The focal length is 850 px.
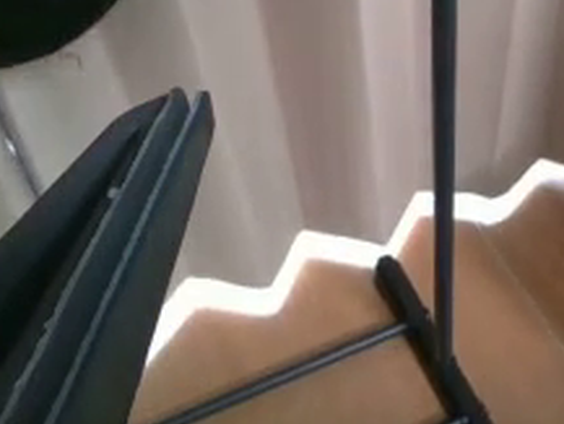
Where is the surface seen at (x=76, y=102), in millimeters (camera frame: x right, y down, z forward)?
(-206, -115, 943)

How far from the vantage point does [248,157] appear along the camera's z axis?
1.095 metres

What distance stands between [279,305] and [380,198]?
0.219 m

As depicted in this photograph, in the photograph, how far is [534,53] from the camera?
1.124m

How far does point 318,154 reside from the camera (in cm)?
115.7

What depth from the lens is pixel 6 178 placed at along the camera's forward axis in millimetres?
954

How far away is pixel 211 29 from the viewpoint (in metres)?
0.949

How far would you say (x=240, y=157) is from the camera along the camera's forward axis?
108.5 centimetres

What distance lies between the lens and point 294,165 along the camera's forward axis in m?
1.188

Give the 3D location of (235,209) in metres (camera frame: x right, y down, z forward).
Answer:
(-0.052, -0.004, 1.127)

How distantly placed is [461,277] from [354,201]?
0.208 metres

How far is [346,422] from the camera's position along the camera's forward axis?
1.133 meters

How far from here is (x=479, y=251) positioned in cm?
129.1

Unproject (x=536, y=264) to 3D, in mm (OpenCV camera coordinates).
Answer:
(388, 81, 1252)

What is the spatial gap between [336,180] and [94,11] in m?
0.523
